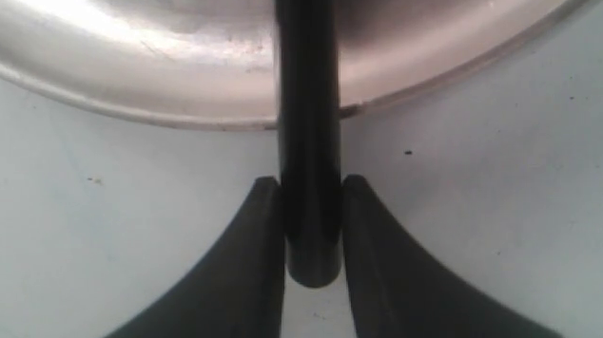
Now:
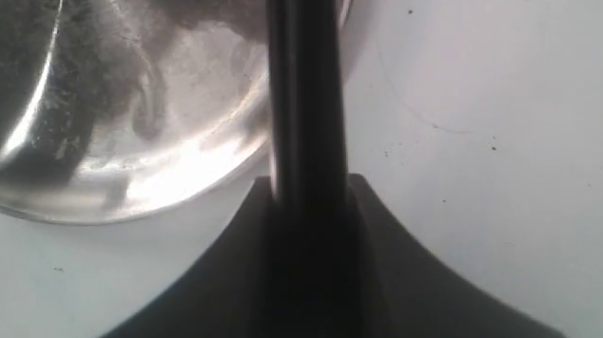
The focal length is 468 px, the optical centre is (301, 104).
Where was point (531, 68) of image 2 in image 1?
out of view
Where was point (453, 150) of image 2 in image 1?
out of view
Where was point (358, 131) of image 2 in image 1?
out of view
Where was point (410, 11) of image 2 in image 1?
out of view
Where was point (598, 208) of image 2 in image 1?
out of view
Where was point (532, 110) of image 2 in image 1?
out of view
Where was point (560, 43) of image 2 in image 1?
out of view
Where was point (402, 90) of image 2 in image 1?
out of view
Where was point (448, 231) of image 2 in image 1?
out of view
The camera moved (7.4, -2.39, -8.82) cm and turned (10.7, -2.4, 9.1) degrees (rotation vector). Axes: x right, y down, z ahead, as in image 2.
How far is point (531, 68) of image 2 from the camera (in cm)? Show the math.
In image 1: out of view, so can't triangulate
Depth ≈ 21.5 cm
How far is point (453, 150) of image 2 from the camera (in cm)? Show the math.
In image 1: out of view, so can't triangulate
Depth ≈ 21.9 cm
